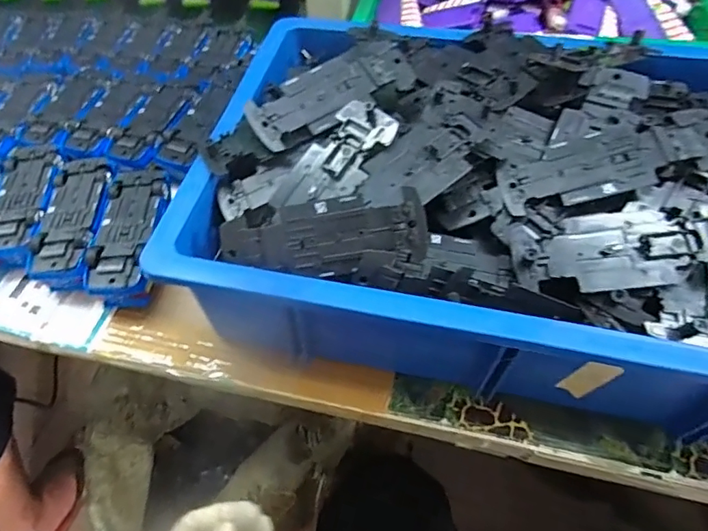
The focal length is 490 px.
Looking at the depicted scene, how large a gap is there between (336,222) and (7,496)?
0.842 meters

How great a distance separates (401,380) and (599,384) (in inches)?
5.04

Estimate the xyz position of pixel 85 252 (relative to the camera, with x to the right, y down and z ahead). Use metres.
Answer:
(-0.219, -0.011, 0.384)

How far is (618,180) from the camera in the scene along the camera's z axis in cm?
31.9

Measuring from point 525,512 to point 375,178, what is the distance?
0.805 m

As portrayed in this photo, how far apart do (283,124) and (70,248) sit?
0.685 feet

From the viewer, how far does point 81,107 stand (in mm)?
505

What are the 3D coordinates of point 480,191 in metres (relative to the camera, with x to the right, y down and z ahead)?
(0.086, -0.050, 0.342)

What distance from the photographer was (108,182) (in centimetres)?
43.2

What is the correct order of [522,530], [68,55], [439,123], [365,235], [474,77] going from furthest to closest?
1. [522,530]
2. [68,55]
3. [474,77]
4. [439,123]
5. [365,235]

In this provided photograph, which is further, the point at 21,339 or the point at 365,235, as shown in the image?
the point at 21,339

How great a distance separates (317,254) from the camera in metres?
0.303

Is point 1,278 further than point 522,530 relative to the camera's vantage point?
No

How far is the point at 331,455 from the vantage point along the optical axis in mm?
544

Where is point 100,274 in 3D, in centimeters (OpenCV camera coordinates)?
(-20.3, 0.7, 37.7)

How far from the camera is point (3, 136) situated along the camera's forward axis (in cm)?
48.3

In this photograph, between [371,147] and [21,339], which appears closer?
[371,147]

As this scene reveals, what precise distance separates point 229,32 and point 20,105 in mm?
257

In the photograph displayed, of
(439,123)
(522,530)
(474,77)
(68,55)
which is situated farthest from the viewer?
(522,530)

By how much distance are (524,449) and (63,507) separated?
0.952 m

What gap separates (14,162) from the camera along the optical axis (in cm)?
45.3

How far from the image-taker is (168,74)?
0.540 metres

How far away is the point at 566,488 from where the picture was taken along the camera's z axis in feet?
2.951
